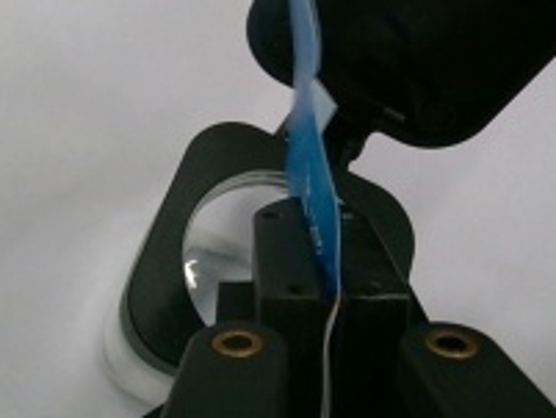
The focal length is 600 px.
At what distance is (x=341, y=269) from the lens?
0.295 ft

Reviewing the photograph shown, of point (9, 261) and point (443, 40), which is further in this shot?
point (9, 261)

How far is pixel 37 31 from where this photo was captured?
25.6 centimetres

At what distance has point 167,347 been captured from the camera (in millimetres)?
143

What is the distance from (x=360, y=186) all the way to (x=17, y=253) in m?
0.128

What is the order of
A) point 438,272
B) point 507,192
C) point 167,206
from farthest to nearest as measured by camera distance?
point 507,192, point 438,272, point 167,206

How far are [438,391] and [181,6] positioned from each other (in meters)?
0.259

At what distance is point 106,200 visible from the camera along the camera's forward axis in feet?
0.780

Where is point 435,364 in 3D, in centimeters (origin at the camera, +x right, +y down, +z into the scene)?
(1.9, 1.8, 7.1)

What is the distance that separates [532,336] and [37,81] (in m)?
0.252

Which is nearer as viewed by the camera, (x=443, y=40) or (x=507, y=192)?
(x=443, y=40)

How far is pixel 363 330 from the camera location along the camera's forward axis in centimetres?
8.3

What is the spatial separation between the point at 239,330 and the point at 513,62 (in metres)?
0.116

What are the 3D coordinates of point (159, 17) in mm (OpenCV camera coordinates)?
(-56, -89, 282)

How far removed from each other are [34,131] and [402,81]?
0.149 meters

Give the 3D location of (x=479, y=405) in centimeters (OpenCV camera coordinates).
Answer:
(2.1, 2.1, 6.4)

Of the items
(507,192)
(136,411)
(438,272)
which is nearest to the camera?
(136,411)

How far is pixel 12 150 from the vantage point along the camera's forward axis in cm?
23.2

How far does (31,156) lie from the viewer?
0.233 metres

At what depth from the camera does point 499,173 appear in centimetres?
32.2

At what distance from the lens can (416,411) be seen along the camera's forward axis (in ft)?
0.230

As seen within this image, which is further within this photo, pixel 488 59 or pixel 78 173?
pixel 78 173

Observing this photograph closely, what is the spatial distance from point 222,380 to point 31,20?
0.778ft
